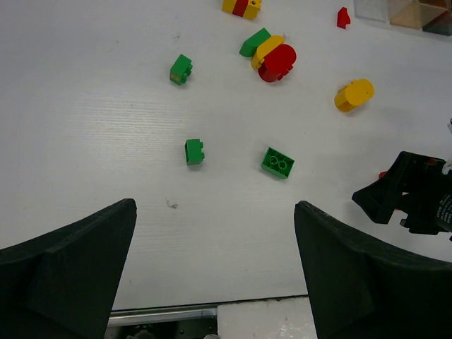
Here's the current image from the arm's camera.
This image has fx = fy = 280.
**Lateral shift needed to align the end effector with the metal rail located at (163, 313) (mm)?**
Roughly 77 mm to the left for the metal rail located at (163, 313).

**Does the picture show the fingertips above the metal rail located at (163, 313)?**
Yes.

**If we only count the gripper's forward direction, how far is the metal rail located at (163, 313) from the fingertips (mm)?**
8 mm more.

